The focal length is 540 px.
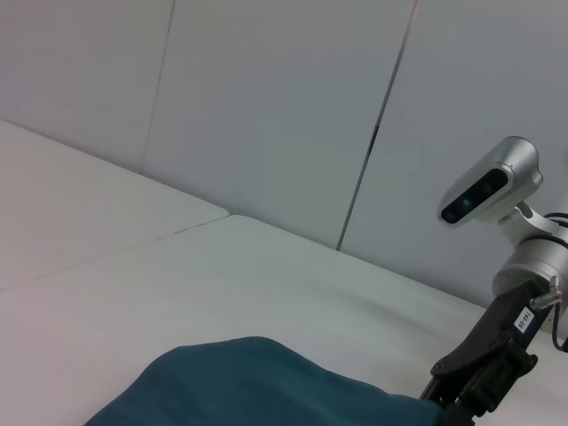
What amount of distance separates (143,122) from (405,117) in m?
0.453

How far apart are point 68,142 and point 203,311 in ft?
2.013

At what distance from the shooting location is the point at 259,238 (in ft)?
2.656

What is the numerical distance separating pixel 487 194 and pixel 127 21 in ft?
2.284

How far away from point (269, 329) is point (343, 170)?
1.214 feet

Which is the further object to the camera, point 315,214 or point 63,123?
point 63,123

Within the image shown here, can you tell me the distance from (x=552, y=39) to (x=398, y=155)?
0.808 ft

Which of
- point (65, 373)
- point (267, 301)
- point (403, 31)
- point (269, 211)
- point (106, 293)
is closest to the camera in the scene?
point (65, 373)

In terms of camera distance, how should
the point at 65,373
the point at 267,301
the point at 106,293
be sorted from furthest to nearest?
the point at 267,301, the point at 106,293, the point at 65,373

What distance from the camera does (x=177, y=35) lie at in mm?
903

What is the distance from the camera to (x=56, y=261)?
557mm

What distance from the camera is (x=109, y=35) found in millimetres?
948

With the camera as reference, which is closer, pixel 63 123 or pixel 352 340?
pixel 352 340

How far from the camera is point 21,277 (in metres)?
0.508

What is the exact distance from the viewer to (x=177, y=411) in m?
0.367

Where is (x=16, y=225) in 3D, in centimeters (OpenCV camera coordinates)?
(-29.4, 1.0, 61.5)

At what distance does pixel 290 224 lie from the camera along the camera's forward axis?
2.915 ft

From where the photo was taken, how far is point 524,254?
50.4 cm

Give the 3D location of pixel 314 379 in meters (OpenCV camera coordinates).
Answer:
(0.030, 0.132, 0.439)

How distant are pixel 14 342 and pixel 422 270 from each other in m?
0.588

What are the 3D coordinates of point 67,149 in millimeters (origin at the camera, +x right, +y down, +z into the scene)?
(-384, -122, 992)

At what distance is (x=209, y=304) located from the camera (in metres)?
0.557

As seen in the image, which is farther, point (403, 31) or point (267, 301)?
point (403, 31)
